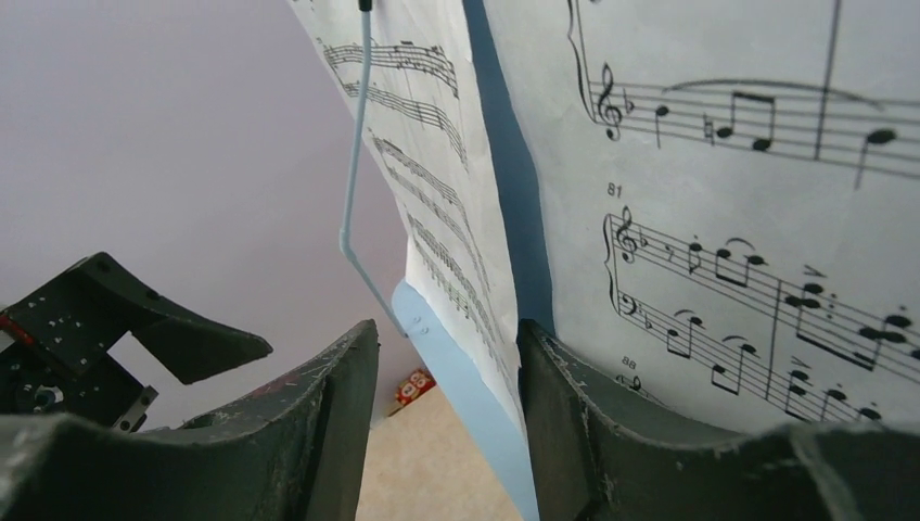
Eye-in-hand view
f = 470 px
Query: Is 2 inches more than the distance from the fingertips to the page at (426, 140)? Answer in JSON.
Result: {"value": false}
